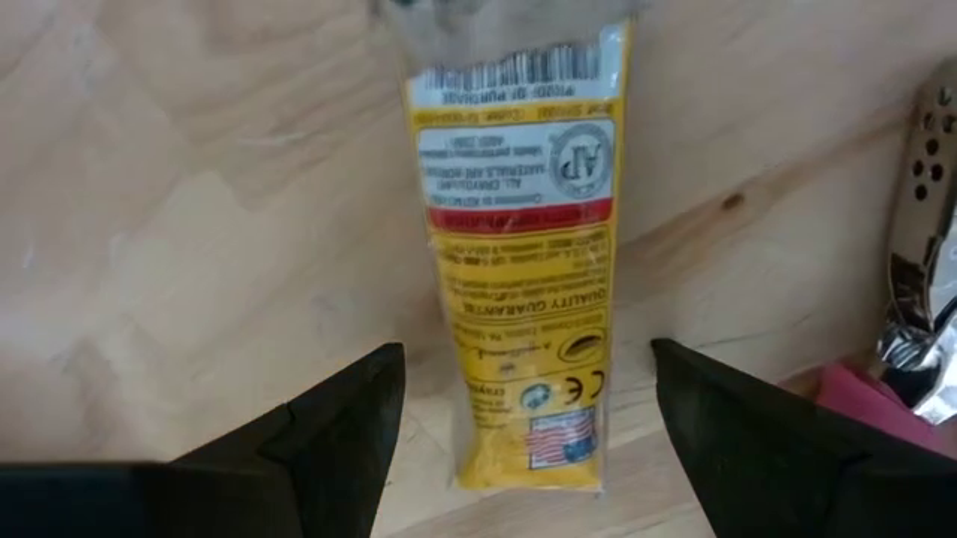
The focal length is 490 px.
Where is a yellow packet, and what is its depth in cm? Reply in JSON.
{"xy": [512, 254], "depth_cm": 8.8}
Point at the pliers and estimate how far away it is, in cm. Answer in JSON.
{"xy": [926, 254], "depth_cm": 9.3}
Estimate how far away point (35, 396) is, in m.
0.144
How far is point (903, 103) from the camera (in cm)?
9.4
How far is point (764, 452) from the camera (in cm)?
7.1
